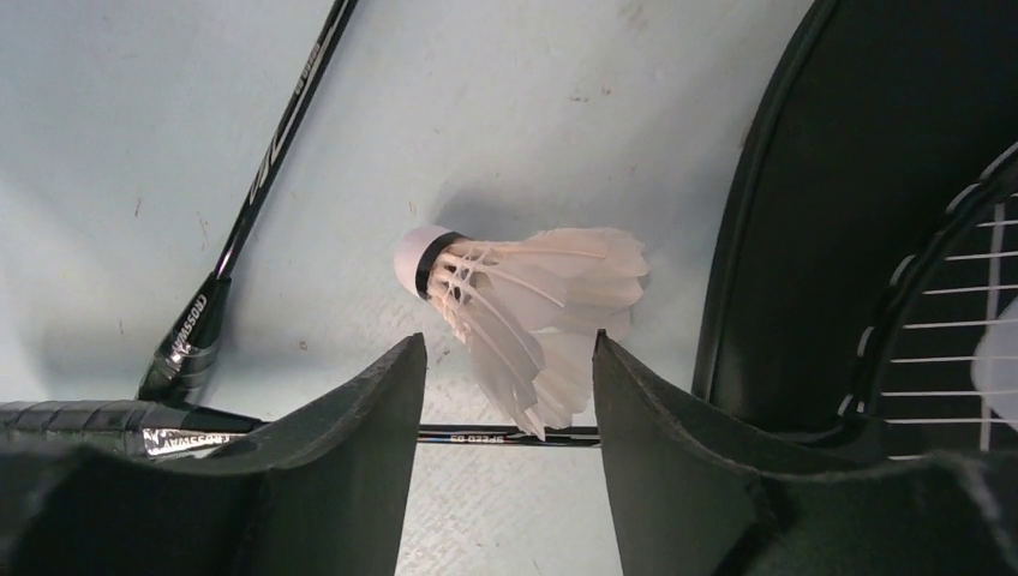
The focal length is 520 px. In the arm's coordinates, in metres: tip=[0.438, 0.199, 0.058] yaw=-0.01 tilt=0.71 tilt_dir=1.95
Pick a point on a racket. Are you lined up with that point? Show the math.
Racket: pixel (947, 324)
Going straight down, the gripper lands at: (507, 346)
Error right in the picture: about 0.117 m
Error up in the picture: about 0.009 m
Picture right, in the arm's axes = (cos(yaw), sin(yaw)) = (cos(-0.01), sin(-0.01)) = (1.000, -0.010)
Picture up, in the arm's axes = (-sin(yaw), cos(yaw)) = (0.010, 1.000)
Move = error right * picture right + error up * picture up = 0.117 * (1.000, -0.010) + 0.009 * (0.010, 1.000) = (0.117, 0.008) m
New position = tip + move = (0.438, 0.199) + (0.117, 0.008) = (0.555, 0.207) m
Length of the move = sqrt(0.117^2 + 0.008^2) = 0.117 m
Lined up (within 0.02 m)? 0.117 >= 0.02, so no
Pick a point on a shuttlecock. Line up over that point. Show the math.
Shuttlecock: pixel (528, 300)
Going straight down, the gripper lands at: (507, 346)
Error right in the picture: about 0.005 m
Error up in the picture: about 0.013 m
Picture right, in the arm's axes = (cos(yaw), sin(yaw)) = (cos(-0.01), sin(-0.01)) = (1.000, -0.010)
Picture up, in the arm's axes = (-sin(yaw), cos(yaw)) = (0.010, 1.000)
Move = error right * picture right + error up * picture up = 0.005 * (1.000, -0.010) + 0.013 * (0.010, 1.000) = (0.005, 0.013) m
New position = tip + move = (0.438, 0.199) + (0.005, 0.013) = (0.443, 0.212) m
Length of the move = sqrt(0.005^2 + 0.013^2) = 0.014 m
Lined up before moving (within 0.02 m)? 0.014 < 0.02, so yes
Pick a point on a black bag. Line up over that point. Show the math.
Black bag: pixel (828, 180)
Going straight down, the gripper lands at: (507, 346)
Error right in the picture: about 0.082 m
Error up in the picture: about 0.048 m
Picture right, in the arm's axes = (cos(yaw), sin(yaw)) = (cos(-0.01), sin(-0.01)) = (1.000, -0.010)
Picture up, in the arm's axes = (-sin(yaw), cos(yaw)) = (0.010, 1.000)
Move = error right * picture right + error up * picture up = 0.082 * (1.000, -0.010) + 0.048 * (0.010, 1.000) = (0.082, 0.047) m
New position = tip + move = (0.438, 0.199) + (0.082, 0.047) = (0.520, 0.246) m
Length of the move = sqrt(0.082^2 + 0.047^2) = 0.095 m
Lined up before moving (within 0.02 m)? 0.095 >= 0.02, so no
